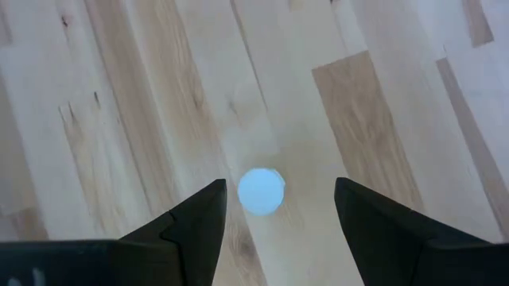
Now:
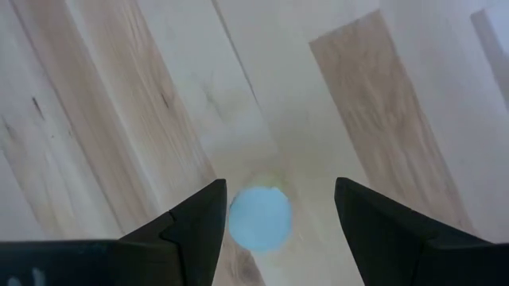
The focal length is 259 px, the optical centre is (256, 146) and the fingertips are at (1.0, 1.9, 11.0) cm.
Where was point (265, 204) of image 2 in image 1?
[265, 180]
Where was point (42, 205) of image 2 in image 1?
[88, 180]
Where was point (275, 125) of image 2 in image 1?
[279, 130]
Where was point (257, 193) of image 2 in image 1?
[259, 173]
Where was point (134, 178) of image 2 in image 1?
[164, 163]
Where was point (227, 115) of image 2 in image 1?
[243, 119]
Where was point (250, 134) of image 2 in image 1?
[259, 135]
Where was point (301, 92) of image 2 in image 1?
[302, 107]
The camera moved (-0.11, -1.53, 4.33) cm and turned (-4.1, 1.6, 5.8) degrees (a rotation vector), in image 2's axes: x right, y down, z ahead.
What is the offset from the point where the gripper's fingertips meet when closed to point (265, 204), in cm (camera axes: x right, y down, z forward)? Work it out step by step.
In image 1: (265, 180)
Lens distortion: small
Without the rotation = (265, 180) rotated by (4.1, -1.6, -5.8) degrees = (260, 161)
Disparity in y = 161 − 204 = -43 px
Pixels from centre = 161 − 146 = 15 px
Depth = (focal length × move down − pixels from centre × move ahead) / disparity = (259 × (-1.53) − 15 × 4.33) / (-43) = (-396.27 − 64.95) / (-43) = -461.22 / (-43) = 10.7 cm
Right of the camera = (x − centre x) × depth / focal length = (265 − 256) × 10.7 / 259 = 0.4 cm
Down from the camera = (y − centre y) × depth / focal length = (204 − 146) × 10.7 / 259 = 2.4 cm
Offset = (right, down, depth) − fingertips = (0.4, 2.4, 10.7) − (1.0, 1.9, 11.0) = (-0.6, 0.5, -0.3) cm
Would the fingertips close on that exact spot? yes
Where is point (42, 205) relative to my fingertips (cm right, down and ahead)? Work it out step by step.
In image 1: (88, 180)
Lens distortion: small
Without the rotation = (88, 180) rotated by (4.1, -1.6, -5.8) degrees = (83, 179)
Disparity in x = 83 − 42 = 41 px
Pixels from centre = 83 − 256 = -173 px
Depth = (focal length × move right − pixels from centre × move ahead) / disparity = (259 × (-0.11) − (-173) × 4.33) / 41 = (-28.49 − (-749.09)) / 41 = 720.6 / 41 = 17.6 cm
Right of the camera ≈ -14.8 cm
Down from the camera ≈ 4.1 cm
Offset = (right, down, depth) − fingertips = (-14.8, 4.1, 17.6) − (1.0, 1.9, 11.0) = (-15.8, 2.2, 6.6) cm
Would the fingertips close on that exact spot? no
